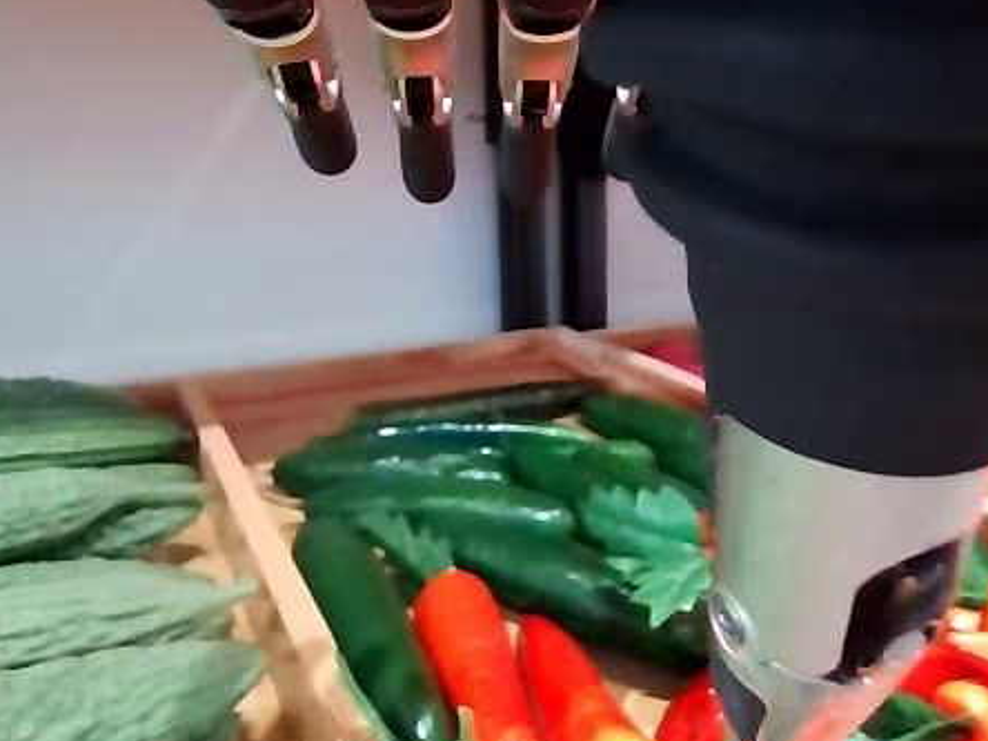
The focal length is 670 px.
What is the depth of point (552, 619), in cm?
36.0
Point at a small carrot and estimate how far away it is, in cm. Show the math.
Pixel: (461, 630)
Edges: (451, 698), (514, 670)
Size in the image = √((514 - 451)² + (698 - 670)²) = 69 px
Real size ≈ 3.0 cm
Distance from the camera = focal length · real size / size in the image = 670 · 3.0 / 69 = 29.1 cm
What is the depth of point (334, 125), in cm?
15.0
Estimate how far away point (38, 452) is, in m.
0.391
